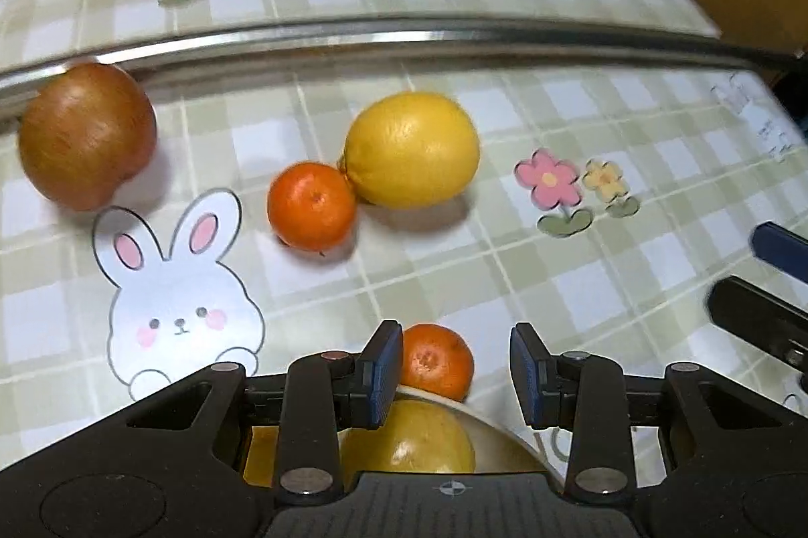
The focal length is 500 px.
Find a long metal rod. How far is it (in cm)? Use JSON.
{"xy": [396, 31], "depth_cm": 26.9}
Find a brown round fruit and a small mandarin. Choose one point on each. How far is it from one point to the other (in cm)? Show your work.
Brown round fruit: at (88, 135), depth ≈ 15.8 cm
Small mandarin: at (310, 205), depth ≈ 19.7 cm
Offset in the image plane ≈ 9.1 cm
Depth offset = 19.7 - 15.8 = 3.9 cm
Distance = √(offset in the image plane² + depth offset²) = √(9.1² + 3.9²) = 9.9 cm
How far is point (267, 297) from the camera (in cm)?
20.1
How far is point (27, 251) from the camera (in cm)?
16.7
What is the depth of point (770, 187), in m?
0.358
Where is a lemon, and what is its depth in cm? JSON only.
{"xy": [413, 150], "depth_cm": 20.7}
